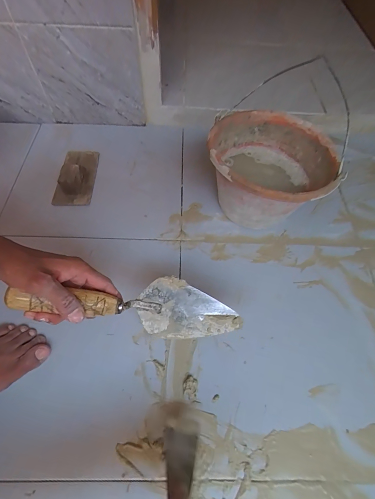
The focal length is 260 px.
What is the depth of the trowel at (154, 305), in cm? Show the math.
Edge pixels: (7, 307), (231, 308)
Actual span ≈ 32.1 cm
Span in pixels = √((231 − 7)² + (308 − 307)²) = 224 px
Depth = focal length × actual span ÷ span in pixels = 260 × 32.1 ÷ 224 = 37.3 cm
